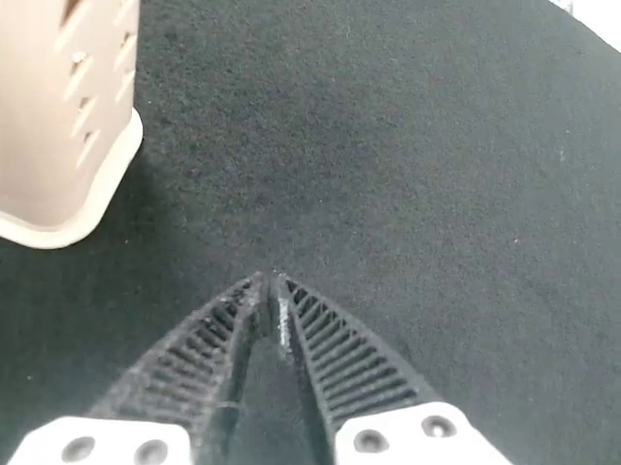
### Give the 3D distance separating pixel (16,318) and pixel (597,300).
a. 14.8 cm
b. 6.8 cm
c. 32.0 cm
c. 32.0 cm

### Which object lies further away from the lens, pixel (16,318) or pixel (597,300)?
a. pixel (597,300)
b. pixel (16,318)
a. pixel (597,300)

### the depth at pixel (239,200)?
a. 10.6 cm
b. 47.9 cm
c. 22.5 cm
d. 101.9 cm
c. 22.5 cm

